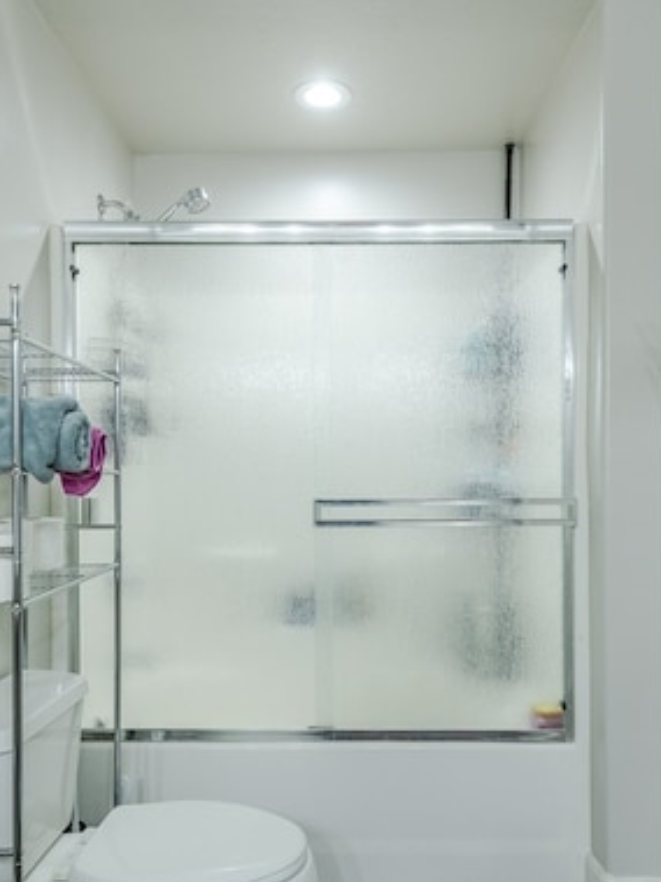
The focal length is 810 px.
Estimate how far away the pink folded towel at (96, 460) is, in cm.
159.2
